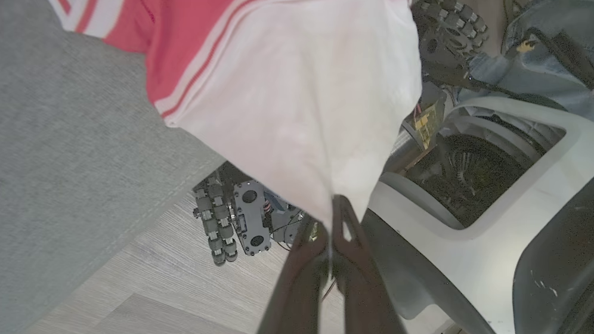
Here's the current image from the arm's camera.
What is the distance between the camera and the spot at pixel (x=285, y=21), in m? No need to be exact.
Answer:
0.14m
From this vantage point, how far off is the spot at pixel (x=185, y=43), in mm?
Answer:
150mm
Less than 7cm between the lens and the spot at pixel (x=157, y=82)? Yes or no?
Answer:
No
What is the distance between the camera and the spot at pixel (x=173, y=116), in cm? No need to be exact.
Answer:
15cm
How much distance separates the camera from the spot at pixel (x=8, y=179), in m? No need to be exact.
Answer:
0.18m
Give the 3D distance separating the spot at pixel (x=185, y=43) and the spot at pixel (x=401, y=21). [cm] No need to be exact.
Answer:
11cm
